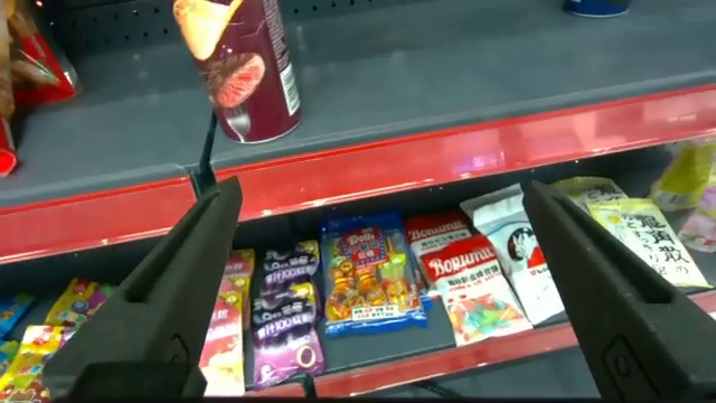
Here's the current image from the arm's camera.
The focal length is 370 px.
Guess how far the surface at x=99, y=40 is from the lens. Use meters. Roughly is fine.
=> The camera is 0.45 meters from the surface at x=99, y=40.
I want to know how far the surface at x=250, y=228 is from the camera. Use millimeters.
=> About 725 millimeters.
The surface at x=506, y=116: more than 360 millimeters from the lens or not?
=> nope
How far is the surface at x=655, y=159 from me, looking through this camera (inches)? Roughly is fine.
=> Its depth is about 31 inches.
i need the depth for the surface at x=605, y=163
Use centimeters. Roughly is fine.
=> 78 centimeters.
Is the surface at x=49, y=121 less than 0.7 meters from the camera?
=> yep
